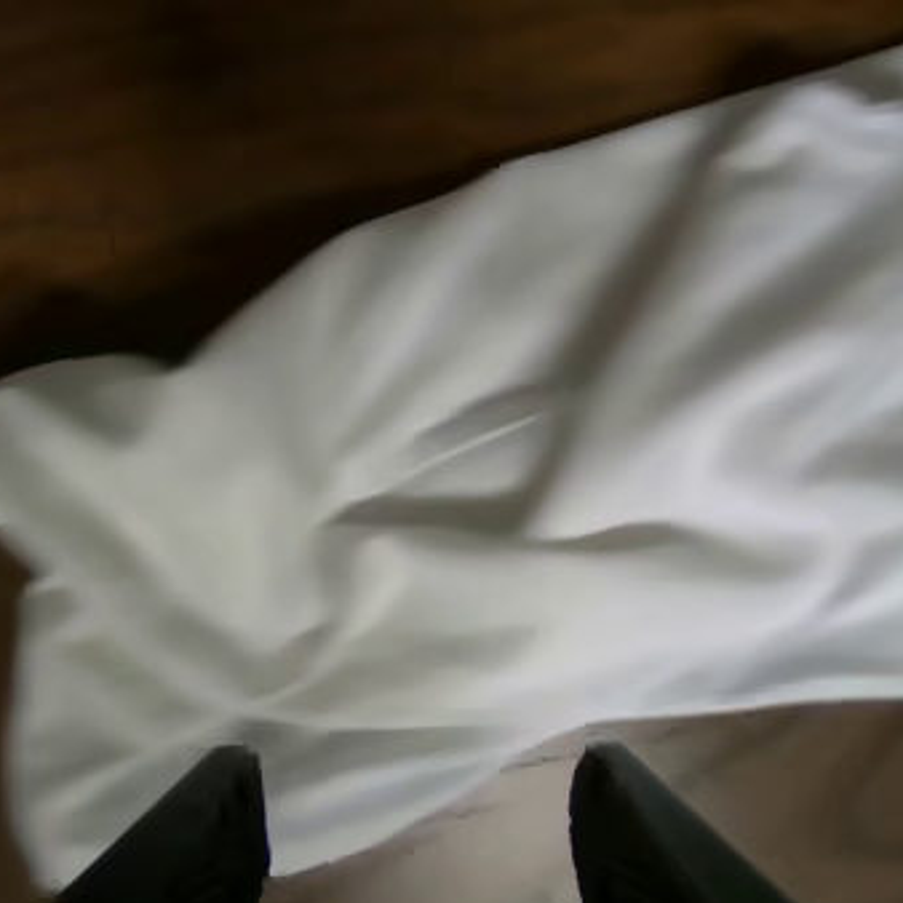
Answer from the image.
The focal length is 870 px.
In a straight line, how far is the white T-shirt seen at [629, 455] from the fingertips (cm)? Just the number.
Answer: 12.9
